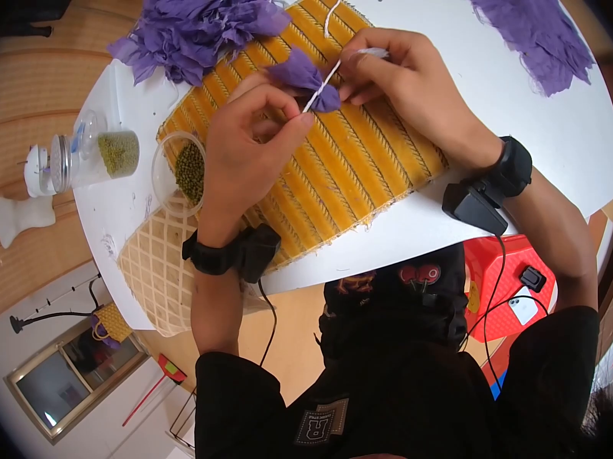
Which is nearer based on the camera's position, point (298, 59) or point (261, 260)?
point (298, 59)

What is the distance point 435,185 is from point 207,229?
220mm

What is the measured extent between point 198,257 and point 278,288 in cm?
11.6

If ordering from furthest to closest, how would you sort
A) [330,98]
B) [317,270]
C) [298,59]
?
1. [317,270]
2. [330,98]
3. [298,59]

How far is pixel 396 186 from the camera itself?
0.214 metres

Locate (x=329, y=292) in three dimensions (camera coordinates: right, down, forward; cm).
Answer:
(4.8, 13.0, 47.2)

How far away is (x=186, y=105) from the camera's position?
0.809 ft

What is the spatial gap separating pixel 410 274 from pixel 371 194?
0.241 m

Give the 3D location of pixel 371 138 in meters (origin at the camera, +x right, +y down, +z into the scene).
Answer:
(0.062, -0.087, 0.207)

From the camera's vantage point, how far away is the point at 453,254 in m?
0.363

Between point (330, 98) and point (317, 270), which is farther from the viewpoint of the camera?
point (317, 270)

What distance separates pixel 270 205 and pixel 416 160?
0.525ft

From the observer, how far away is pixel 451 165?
0.629 ft

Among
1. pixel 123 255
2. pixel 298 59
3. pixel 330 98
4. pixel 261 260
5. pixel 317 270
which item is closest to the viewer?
pixel 298 59

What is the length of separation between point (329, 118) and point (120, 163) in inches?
12.15

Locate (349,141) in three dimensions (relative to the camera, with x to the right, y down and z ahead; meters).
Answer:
(0.042, -0.086, 0.214)

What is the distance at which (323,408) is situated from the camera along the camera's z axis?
22.7 centimetres

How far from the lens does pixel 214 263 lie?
211mm

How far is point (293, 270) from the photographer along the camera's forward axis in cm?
27.3

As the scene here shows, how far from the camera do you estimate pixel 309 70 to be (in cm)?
15.2

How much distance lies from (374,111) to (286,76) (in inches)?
3.66

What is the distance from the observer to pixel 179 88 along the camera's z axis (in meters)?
0.241
